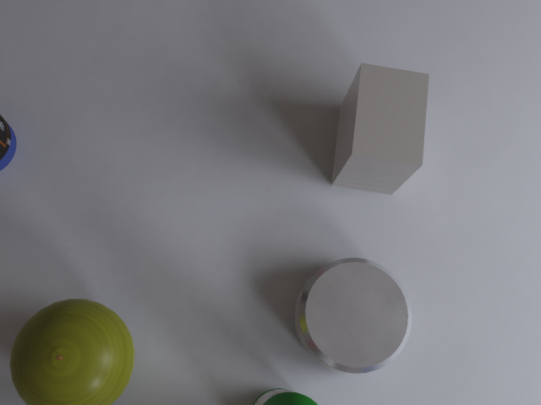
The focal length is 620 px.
Prompt: Estimate the extra distance from the camera to the point at (48, 22) compared with the point at (390, 137). [cm] Answer in JSON.
Response: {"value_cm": 8.7}

Prompt: Could you figure out which of the point at (121, 311) and the point at (91, 365) is farther away? Answer in JSON.
Response: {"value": "point at (121, 311)"}

Prompt: How far does the camera sit from the block located at (380, 129)? [cm] Answer in JSON.
Response: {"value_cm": 44.9}

Prompt: camera to the point at (365, 97) distance pls
[cm] Answer in JSON.
Response: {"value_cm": 45.4}

Prompt: Camera-to-point at (4, 350) range? [cm] Answer in JSON.
Response: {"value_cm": 46.5}

